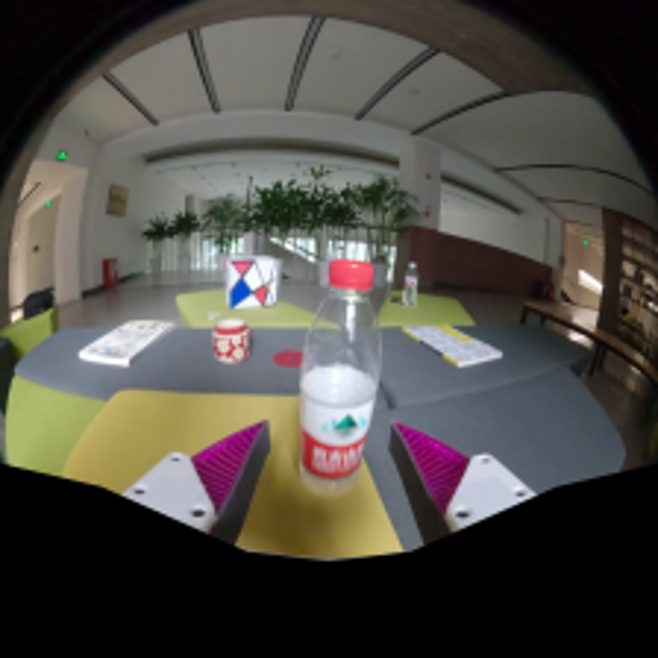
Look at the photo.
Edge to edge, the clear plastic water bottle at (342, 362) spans 2.3 in.
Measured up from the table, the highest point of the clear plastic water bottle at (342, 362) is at 10.3 in.
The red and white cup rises 3.5 in from the table.
